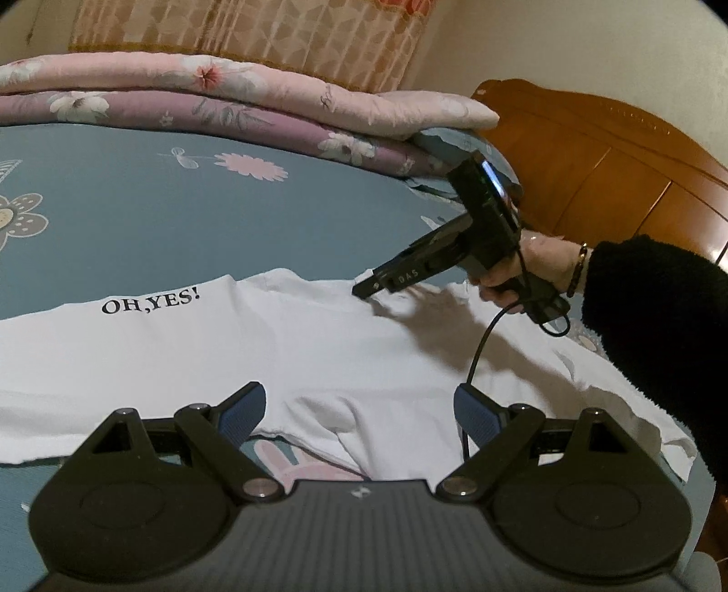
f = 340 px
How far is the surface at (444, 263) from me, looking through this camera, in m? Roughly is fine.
0.30
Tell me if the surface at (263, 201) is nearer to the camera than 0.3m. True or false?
false
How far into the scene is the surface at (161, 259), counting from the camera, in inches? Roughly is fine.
11
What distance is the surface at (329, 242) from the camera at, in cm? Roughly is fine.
45
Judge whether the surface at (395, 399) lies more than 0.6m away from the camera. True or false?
false
